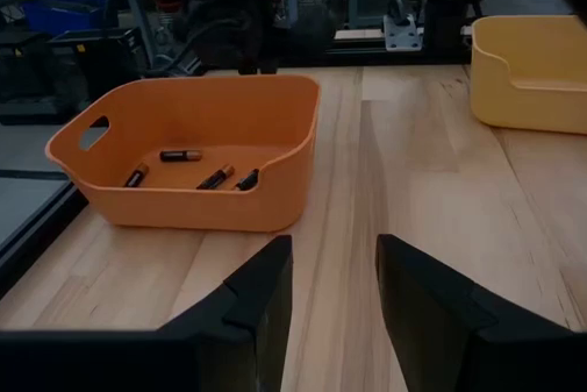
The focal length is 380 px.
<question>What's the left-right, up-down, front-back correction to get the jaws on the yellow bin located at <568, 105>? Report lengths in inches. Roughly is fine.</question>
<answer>right by 10 in, up by 0 in and forward by 10 in</answer>
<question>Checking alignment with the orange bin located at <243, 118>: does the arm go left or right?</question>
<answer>left</answer>
